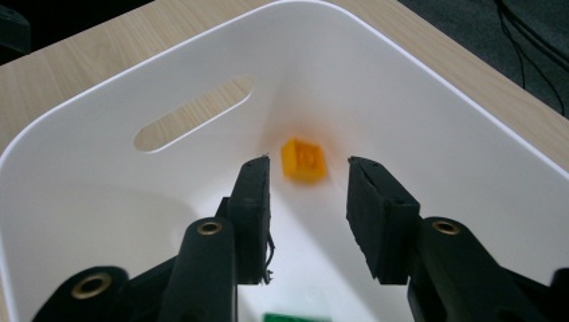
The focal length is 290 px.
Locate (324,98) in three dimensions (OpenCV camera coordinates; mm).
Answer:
(29, -45, 207)

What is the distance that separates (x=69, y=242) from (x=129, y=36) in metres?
0.313

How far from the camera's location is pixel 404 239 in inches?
2.97

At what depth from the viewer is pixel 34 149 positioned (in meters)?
0.126

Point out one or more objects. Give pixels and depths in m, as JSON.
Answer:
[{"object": "orange block", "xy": [305, 160], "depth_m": 0.251}, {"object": "bin", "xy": [404, 81], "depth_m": 0.145}]

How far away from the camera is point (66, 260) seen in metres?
0.126

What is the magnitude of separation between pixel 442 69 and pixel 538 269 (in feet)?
0.826

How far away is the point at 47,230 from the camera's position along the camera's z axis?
0.124 metres

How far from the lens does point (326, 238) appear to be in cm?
24.0

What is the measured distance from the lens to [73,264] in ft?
0.423

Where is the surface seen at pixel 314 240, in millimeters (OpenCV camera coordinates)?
(26, 65, 240)

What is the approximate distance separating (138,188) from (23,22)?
0.123m

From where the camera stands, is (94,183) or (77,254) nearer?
(77,254)

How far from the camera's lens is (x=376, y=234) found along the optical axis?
0.258 ft

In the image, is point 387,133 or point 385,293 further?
point 385,293

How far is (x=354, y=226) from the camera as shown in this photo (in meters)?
0.094

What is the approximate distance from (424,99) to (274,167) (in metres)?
0.152

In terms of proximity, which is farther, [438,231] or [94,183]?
[94,183]
